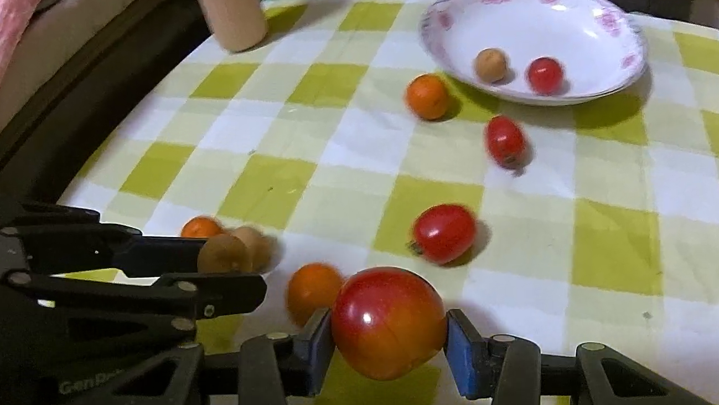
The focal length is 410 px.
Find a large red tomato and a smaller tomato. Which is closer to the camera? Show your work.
Large red tomato: pixel (388, 316), depth ≈ 12.5 cm
Smaller tomato: pixel (443, 230), depth ≈ 20.8 cm
Depths: 12.5 < 20.8
Closer to the camera: large red tomato
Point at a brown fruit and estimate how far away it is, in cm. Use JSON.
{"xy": [224, 253], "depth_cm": 18.4}
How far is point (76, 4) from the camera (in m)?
0.274
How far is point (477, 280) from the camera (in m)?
0.214
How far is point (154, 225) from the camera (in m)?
0.265
